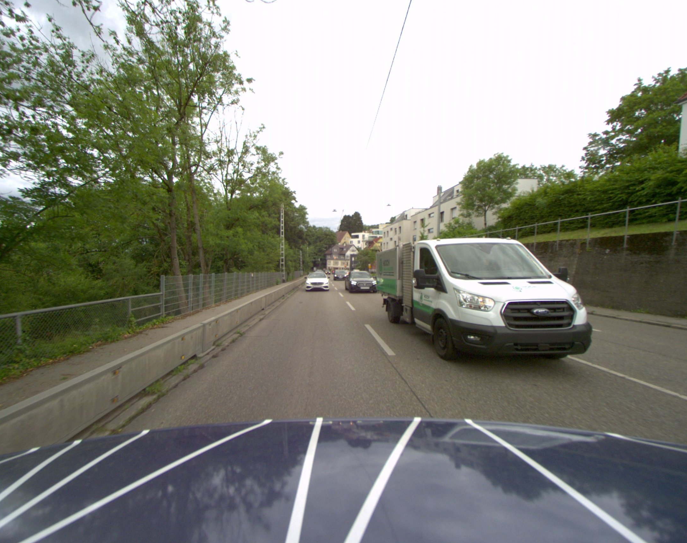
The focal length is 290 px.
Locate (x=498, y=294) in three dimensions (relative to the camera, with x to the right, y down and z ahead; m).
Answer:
(2.72, 0.41, 5.39)

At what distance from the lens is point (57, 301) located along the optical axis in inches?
678

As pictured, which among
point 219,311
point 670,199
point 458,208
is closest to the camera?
point 219,311

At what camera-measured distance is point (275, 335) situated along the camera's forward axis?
7.53 metres

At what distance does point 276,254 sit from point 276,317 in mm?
18818

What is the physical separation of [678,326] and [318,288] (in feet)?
54.8

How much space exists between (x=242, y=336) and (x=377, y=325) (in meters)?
3.96

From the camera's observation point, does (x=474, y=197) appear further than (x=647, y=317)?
Yes

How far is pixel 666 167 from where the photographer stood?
1365 cm

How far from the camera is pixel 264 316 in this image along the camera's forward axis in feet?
33.4

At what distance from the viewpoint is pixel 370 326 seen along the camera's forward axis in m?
8.68

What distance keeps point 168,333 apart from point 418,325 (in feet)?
20.1

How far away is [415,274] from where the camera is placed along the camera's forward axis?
24.5ft

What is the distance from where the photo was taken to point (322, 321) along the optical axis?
31.1 feet

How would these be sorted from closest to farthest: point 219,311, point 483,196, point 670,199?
point 219,311 → point 670,199 → point 483,196

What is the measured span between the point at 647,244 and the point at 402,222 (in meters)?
49.2

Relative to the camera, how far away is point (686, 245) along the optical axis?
1057cm

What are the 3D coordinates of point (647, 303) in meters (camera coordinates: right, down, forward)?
(10.88, 1.16, 11.40)

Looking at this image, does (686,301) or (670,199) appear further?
(670,199)

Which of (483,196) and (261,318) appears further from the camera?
(483,196)

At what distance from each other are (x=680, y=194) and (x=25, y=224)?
20613mm

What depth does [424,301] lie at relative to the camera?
578 centimetres

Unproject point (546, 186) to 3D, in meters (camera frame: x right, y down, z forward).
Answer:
(13.72, -5.76, 21.10)
